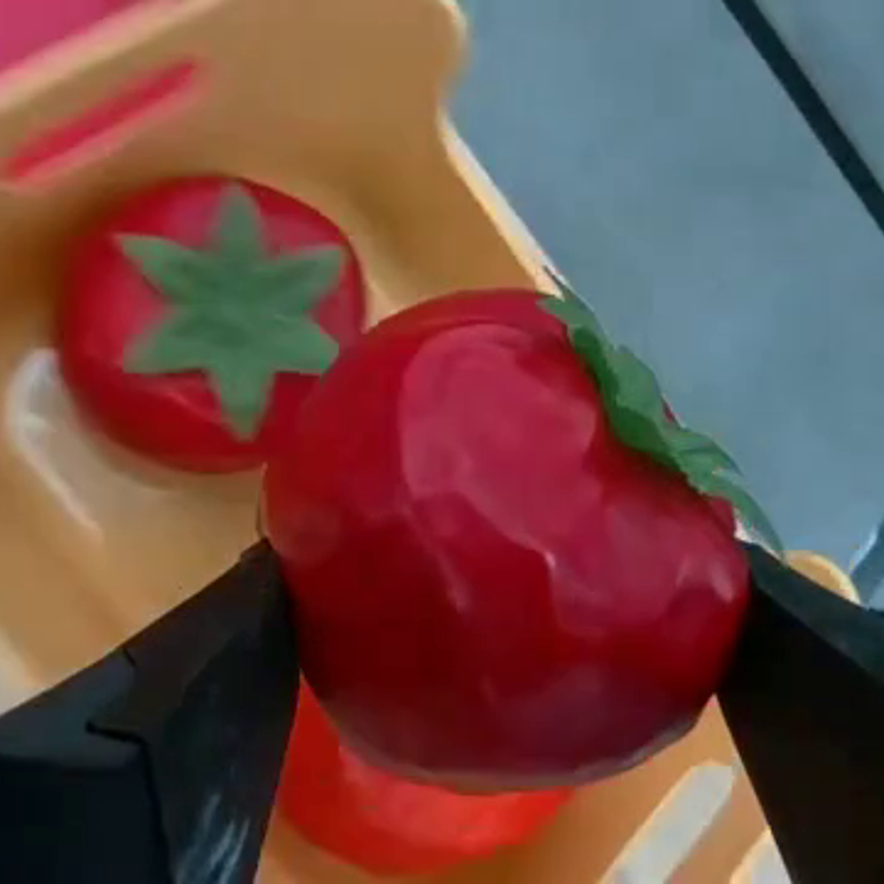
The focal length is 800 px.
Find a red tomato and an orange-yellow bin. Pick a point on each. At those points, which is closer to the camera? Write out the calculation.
Red tomato: at (212, 305), depth ≈ 15.0 cm
Orange-yellow bin: at (69, 541), depth ≈ 19.2 cm
Compare the depths: 15.0 < 19.2
Closer to the camera: red tomato
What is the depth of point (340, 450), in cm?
8.7
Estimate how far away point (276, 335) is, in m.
0.155
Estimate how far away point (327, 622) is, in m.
0.089
